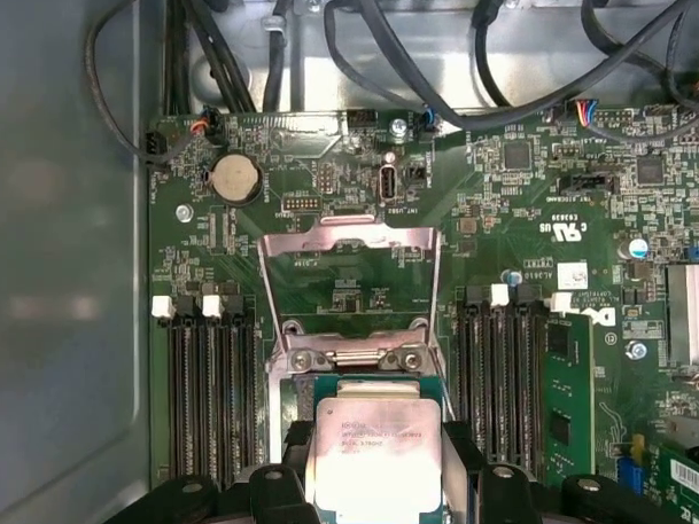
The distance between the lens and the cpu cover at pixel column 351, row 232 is 20 centimetres.
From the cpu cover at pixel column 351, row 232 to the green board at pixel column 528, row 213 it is 8 centimetres.
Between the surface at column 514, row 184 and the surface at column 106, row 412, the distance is 19 centimetres.
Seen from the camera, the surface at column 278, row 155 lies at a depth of 20 centimetres.
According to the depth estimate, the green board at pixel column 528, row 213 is 20 centimetres from the camera.
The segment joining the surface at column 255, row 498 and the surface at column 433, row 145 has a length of 15 centimetres.
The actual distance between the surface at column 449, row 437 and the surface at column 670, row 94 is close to 19 centimetres.
